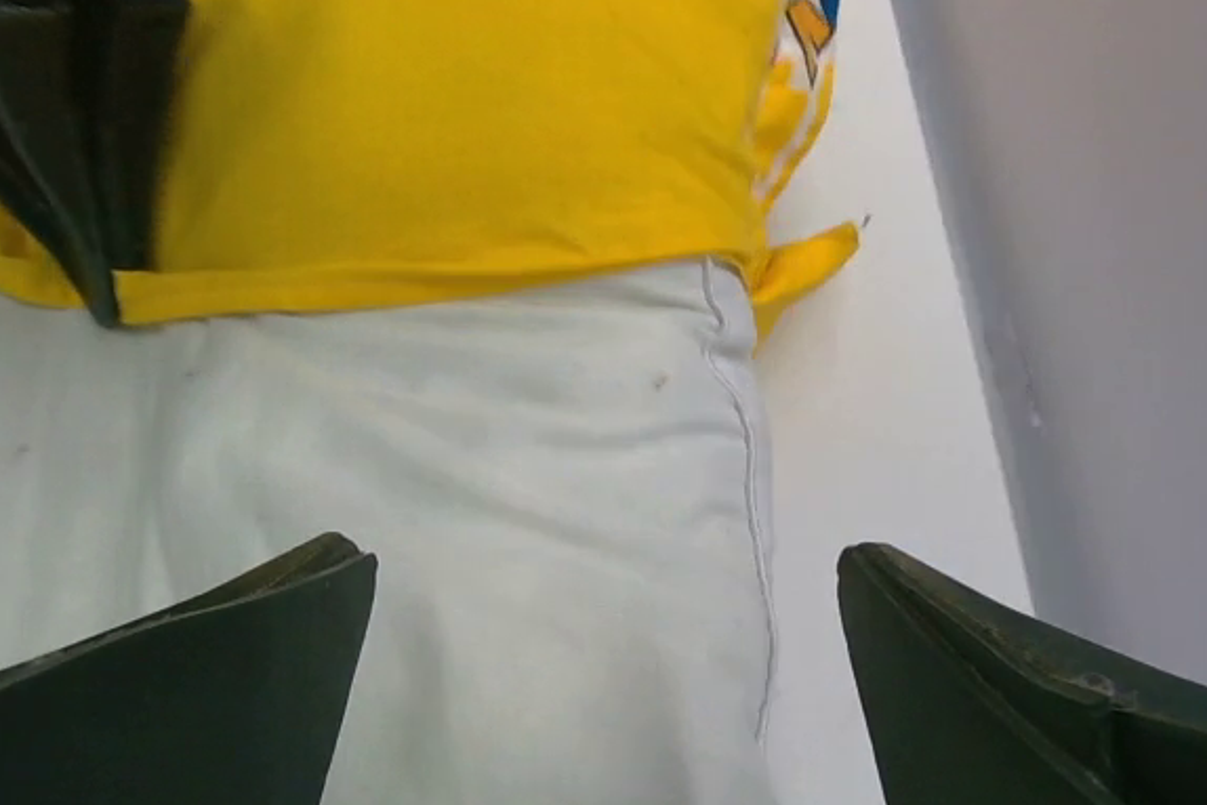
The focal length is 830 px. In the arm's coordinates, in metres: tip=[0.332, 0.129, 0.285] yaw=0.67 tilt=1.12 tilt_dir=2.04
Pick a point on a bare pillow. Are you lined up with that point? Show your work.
Bare pillow: at (476, 503)
Spot straight below the gripper: (469, 584)
Offset right in the image: about 0.003 m
Offset up in the image: about 0.026 m
Image right, in the arm's axes = (cos(yaw), sin(yaw)) = (cos(0.67), sin(0.67)) = (0.784, 0.621)
Image up, in the arm's axes = (-sin(yaw), cos(yaw)) = (-0.621, 0.784)
Move = offset right * image right + offset up * image up = 0.003 * (0.784, 0.621) + 0.026 * (-0.621, 0.784) = (-0.014, 0.022) m
Target = tip + move = (0.332, 0.129) + (-0.014, 0.022) = (0.318, 0.151) m
Distance to move = sqrt((-0.014)^2 + 0.022^2) = 0.026 m
Lined up (within 0.02 m)? 0.026 >= 0.02, so no
